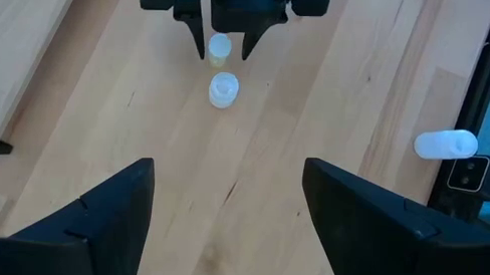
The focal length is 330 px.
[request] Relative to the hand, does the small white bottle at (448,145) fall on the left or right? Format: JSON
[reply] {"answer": "right"}
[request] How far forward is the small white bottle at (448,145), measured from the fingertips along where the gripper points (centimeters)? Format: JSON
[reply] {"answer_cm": 23.6}
